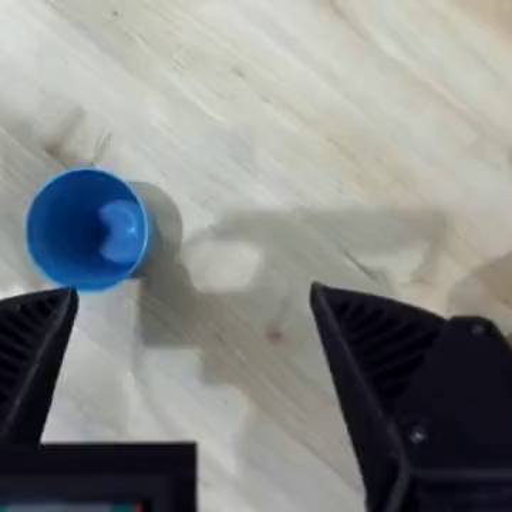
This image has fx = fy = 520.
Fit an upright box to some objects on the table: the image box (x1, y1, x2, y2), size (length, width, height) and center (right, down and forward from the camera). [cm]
blue plastic cup: [26, 168, 151, 292]; [7.9, 6.1, 9.4]; [-11.6, -1.8, 36.5] cm

